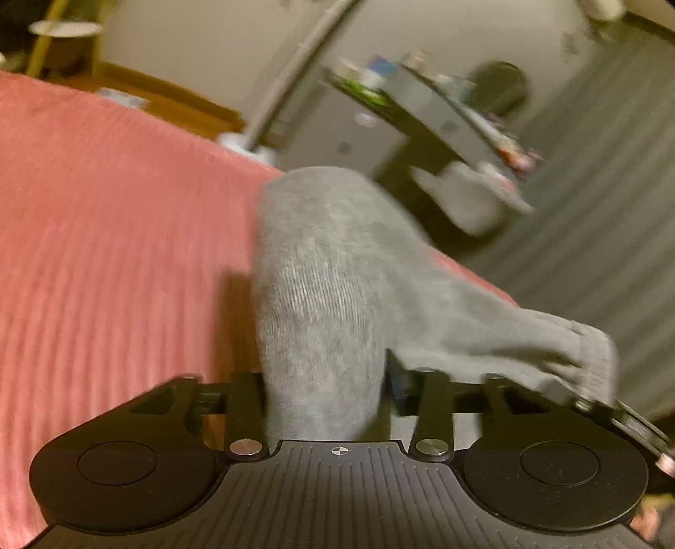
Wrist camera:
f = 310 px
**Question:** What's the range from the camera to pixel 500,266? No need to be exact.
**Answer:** ~150 cm.

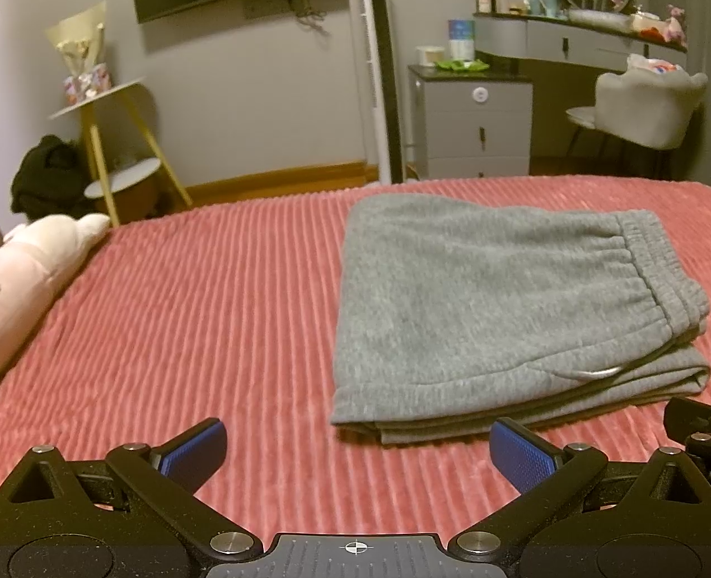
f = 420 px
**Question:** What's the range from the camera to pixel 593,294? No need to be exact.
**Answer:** ~29 cm.

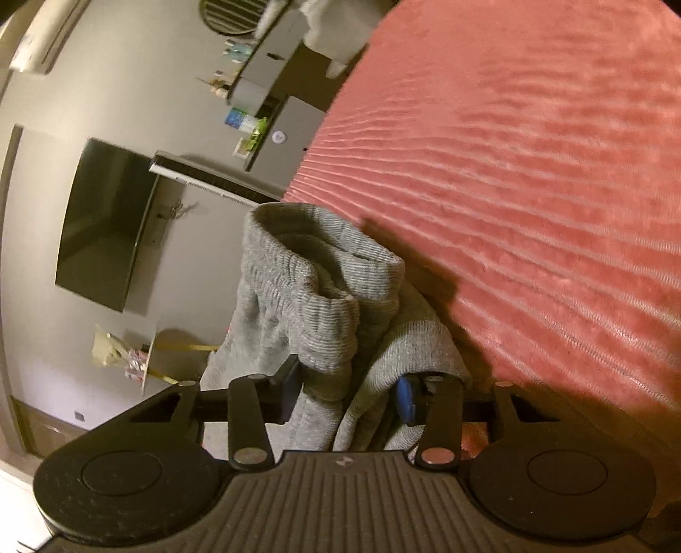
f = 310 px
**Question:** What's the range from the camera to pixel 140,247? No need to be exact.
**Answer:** ~162 cm.

